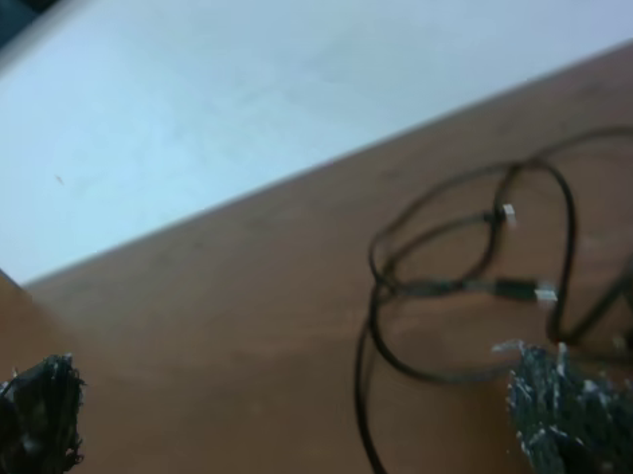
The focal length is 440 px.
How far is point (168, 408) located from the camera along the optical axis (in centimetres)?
40.4

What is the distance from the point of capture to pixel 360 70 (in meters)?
0.56

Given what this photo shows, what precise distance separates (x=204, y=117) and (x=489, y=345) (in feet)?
1.65

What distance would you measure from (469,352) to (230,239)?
394 millimetres

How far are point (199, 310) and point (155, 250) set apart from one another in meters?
0.26

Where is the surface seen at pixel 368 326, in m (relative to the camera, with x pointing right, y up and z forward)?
(0.043, -0.075, 0.368)

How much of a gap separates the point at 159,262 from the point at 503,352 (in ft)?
1.76

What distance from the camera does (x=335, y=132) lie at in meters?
0.62

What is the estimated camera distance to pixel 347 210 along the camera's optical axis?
0.53 metres

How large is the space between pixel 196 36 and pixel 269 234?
280mm

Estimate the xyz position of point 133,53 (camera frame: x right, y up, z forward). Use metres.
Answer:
(-0.258, 0.260, 0.593)

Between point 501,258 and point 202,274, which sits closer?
point 501,258

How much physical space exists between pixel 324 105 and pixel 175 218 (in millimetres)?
344

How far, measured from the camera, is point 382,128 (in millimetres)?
608

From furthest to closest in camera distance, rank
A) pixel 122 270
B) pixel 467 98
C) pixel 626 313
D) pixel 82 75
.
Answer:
1. pixel 122 270
2. pixel 82 75
3. pixel 467 98
4. pixel 626 313

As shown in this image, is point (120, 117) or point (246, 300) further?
point (120, 117)

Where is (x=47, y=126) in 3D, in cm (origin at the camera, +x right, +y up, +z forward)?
(-44.6, 18.3, 68.9)

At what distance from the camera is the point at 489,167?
0.46 metres

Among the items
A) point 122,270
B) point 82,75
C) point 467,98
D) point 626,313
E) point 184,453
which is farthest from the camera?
point 122,270

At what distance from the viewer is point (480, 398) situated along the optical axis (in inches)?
10.97

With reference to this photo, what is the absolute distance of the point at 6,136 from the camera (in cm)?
71.6

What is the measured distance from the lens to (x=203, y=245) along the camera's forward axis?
65.1 centimetres

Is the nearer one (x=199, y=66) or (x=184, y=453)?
(x=184, y=453)
